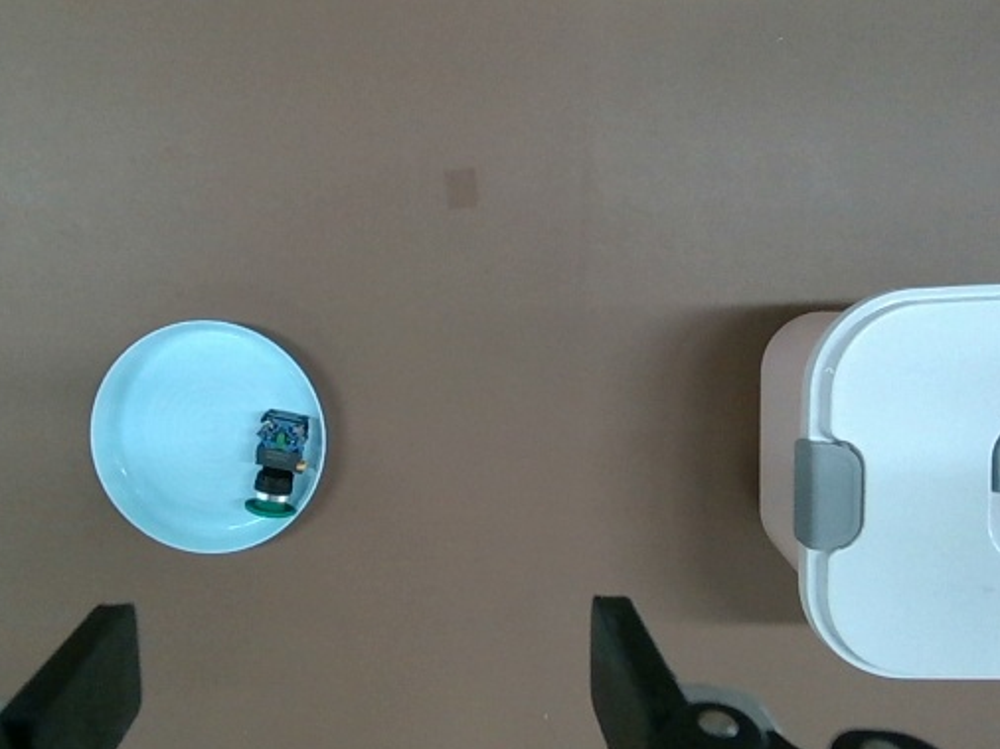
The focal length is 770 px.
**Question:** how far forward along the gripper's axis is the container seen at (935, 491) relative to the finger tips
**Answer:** 0.279 meters.

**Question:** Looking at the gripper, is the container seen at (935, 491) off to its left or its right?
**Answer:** Right.

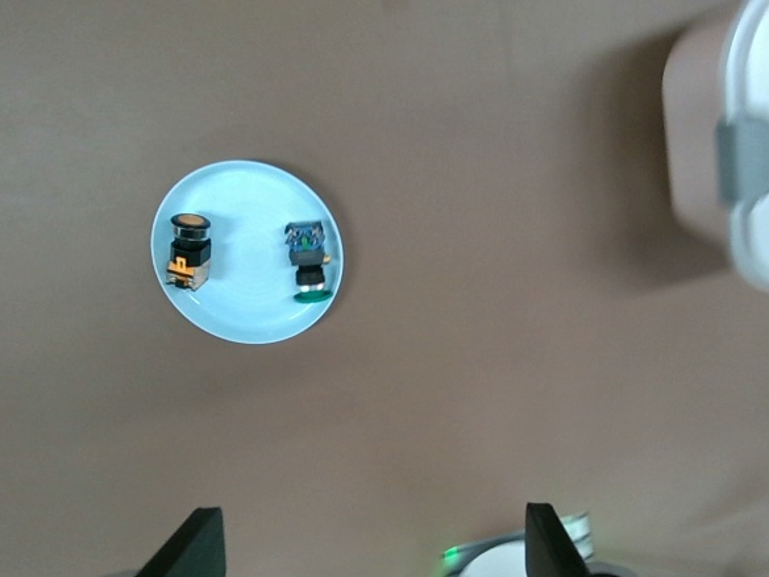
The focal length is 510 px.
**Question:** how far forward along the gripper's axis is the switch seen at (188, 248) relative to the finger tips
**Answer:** 0.322 meters.

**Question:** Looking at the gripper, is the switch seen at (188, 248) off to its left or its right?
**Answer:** Left.

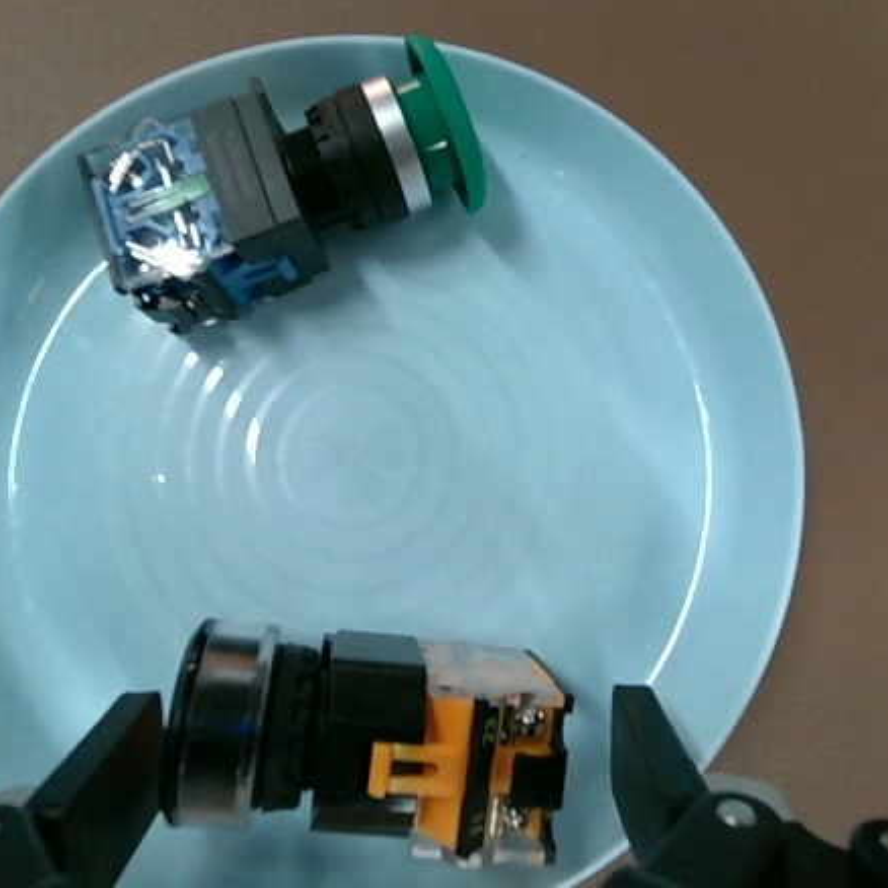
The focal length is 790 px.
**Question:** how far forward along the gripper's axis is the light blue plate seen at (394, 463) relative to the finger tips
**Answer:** 0.014 meters.

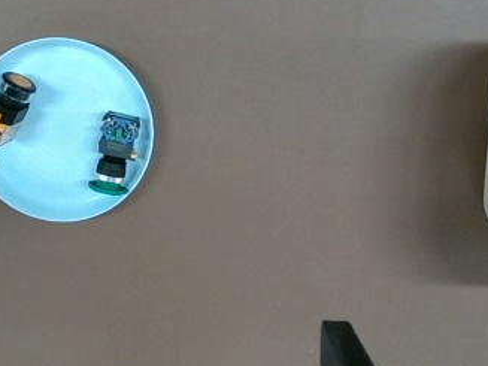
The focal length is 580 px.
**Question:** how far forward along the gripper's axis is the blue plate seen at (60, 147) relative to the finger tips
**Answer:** 0.426 meters.

